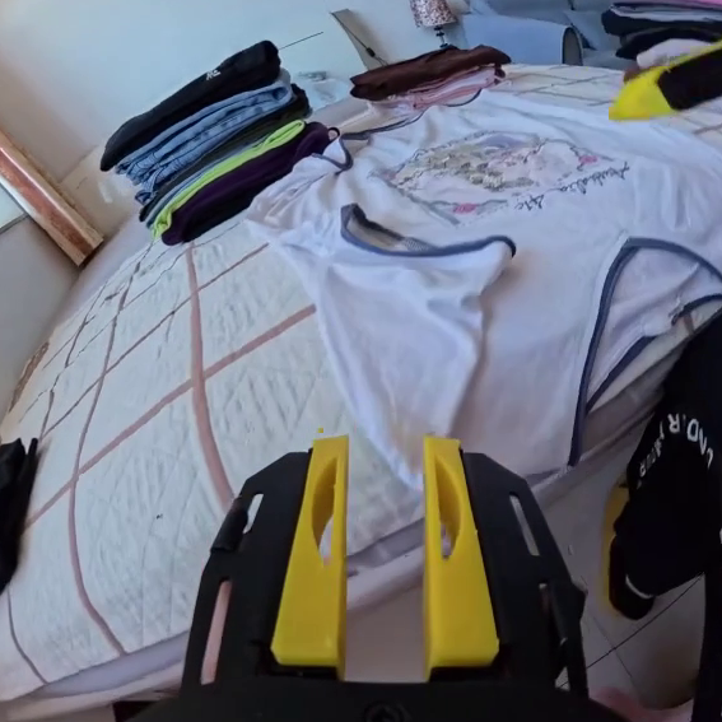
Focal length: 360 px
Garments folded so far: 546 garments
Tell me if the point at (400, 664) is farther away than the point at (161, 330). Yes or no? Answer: yes
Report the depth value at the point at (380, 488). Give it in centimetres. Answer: around 21.9 cm
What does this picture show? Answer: A black and yellow gripper is in front of a bed where a white shirt with dark trim is spread out near stacks of folded clothes.
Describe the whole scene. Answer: A white top with dark edging and a printed design lies spread on a bed with a pale, line-patterned cover. Piles of folded clothes sit towards the back, with a small lamp behind them. The yellow jaws of a black gripper reach in from the bottom, and part of another yellow and black tool shows at the upper right.
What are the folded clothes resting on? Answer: A bed with a pale cover
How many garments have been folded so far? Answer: So far, 546 garments have been folded.
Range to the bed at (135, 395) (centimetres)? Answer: around 34.4 cm
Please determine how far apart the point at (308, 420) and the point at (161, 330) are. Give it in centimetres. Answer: around 31.6 cm
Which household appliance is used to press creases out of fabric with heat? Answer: An iron
